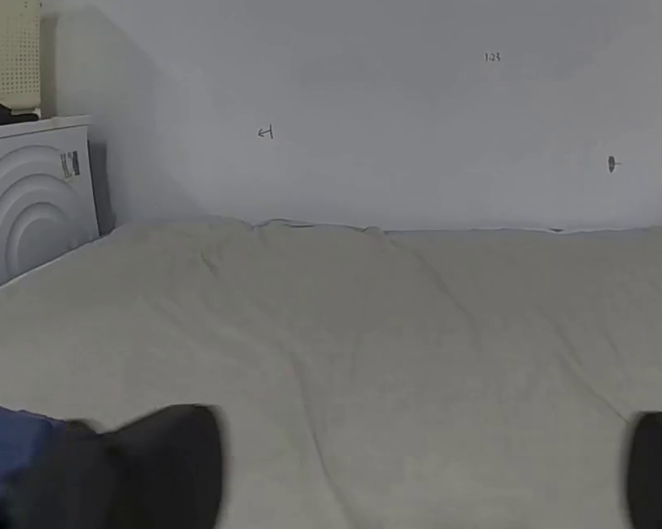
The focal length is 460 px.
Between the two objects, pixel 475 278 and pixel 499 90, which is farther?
pixel 499 90

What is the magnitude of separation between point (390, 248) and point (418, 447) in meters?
0.626

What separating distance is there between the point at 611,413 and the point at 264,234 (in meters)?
0.911

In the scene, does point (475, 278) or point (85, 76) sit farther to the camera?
point (85, 76)

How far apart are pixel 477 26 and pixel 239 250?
82.1cm

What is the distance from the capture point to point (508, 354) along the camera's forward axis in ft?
1.841

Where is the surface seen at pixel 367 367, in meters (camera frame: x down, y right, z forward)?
(0.130, 0.042, 0.571)

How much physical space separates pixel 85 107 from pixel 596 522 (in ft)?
5.731

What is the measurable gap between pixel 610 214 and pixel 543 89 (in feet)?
1.308

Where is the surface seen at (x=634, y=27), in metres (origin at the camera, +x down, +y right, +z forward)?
(-0.620, 0.782, 0.912)

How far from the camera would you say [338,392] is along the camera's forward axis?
20.79 inches

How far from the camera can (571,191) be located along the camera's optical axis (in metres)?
1.107

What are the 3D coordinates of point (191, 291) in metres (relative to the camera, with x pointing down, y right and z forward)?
(0.052, -0.256, 0.830)

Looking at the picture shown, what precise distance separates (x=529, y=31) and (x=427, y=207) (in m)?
0.557

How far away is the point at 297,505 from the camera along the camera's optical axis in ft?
1.234

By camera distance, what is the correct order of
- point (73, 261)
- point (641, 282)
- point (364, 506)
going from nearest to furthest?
point (364, 506) → point (641, 282) → point (73, 261)

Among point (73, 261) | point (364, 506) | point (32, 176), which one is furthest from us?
point (32, 176)

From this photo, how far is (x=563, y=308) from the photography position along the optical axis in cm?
66.0

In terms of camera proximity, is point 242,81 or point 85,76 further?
point 85,76

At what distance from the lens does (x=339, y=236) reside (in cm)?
111.9

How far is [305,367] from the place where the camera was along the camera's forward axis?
58.1cm

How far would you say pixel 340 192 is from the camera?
1.282 metres

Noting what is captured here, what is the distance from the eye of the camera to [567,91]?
102.6 centimetres
